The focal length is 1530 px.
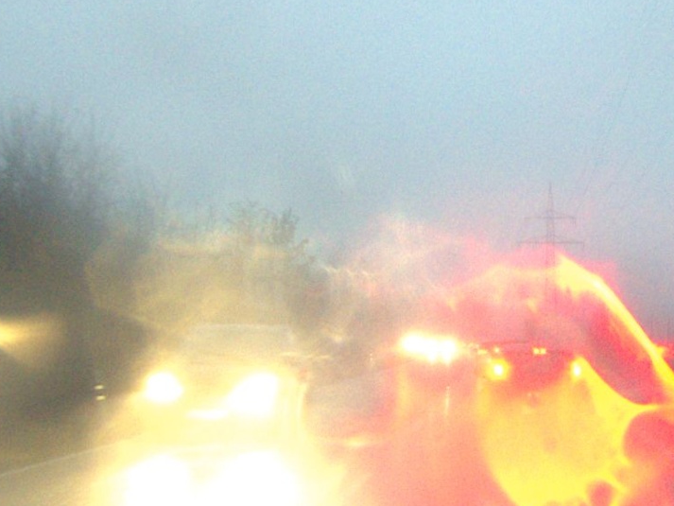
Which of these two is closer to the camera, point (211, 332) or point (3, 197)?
point (211, 332)

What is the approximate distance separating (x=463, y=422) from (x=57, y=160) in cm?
2059

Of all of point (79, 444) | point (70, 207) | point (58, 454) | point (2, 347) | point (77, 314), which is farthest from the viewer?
point (70, 207)

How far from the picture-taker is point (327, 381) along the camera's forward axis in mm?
23102

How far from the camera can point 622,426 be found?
21.1 m

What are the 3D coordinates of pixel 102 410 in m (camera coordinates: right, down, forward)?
(-3.54, 2.30, 23.91)

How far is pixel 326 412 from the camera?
2342cm

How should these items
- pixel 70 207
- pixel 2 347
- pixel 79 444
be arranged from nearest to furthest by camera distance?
pixel 79 444 < pixel 2 347 < pixel 70 207

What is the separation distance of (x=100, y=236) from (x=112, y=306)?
5.67 feet

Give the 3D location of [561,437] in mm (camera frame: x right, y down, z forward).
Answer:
(3153, 2469, 21239)

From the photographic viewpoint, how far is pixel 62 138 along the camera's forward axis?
130 ft

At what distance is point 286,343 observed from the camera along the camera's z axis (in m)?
23.3

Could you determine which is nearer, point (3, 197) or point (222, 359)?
point (222, 359)

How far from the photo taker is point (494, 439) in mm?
21384

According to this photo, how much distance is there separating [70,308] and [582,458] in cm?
1890

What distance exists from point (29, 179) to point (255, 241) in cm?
928

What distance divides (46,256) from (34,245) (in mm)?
484

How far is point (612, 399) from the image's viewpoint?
69.8 feet

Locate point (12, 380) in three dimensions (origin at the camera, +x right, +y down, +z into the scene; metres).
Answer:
(-6.44, 2.46, 31.73)

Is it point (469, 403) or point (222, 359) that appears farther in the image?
point (222, 359)

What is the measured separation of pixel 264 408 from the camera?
23.0 meters

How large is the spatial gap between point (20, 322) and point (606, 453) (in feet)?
49.8

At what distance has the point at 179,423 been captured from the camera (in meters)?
23.0
